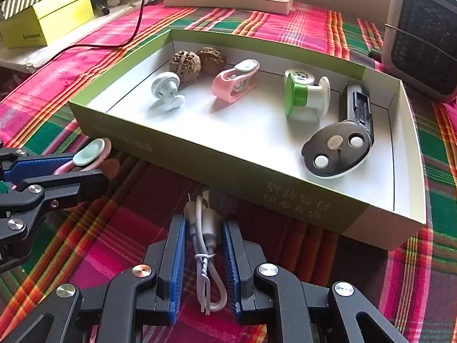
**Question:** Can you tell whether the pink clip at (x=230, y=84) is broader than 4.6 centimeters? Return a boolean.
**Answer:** False

